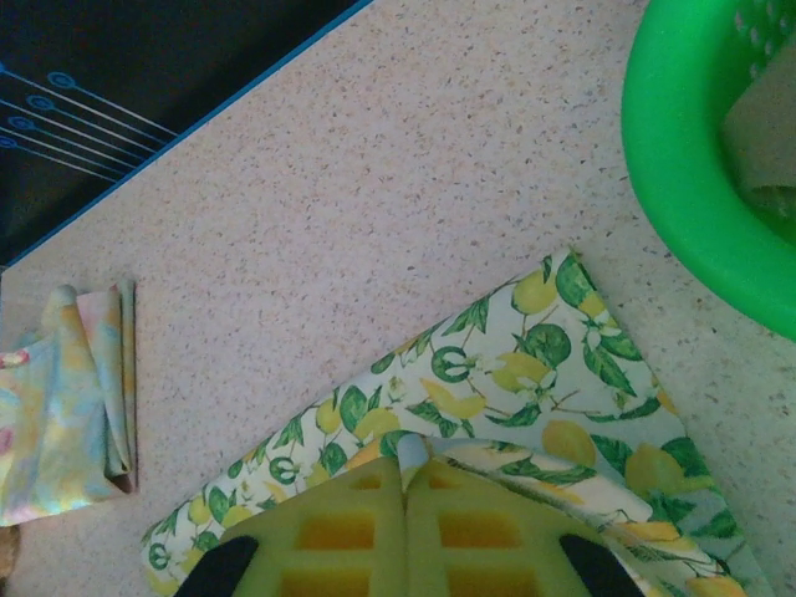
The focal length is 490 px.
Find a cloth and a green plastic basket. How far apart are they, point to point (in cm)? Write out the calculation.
Cloth: pixel (67, 386), depth ≈ 41.6 cm
Green plastic basket: pixel (700, 50), depth ≈ 11.9 cm
Gap in the image plane ≈ 38.5 cm
Depth gap = 41.6 - 11.9 = 29.7 cm
Distance = sqrt(gap in the image plane^2 + depth gap^2) = sqrt(38.5^2 + 29.7^2) = 48.6 cm
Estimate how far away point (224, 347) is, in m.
0.35
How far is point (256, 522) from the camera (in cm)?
6.7
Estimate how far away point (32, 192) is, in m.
0.50
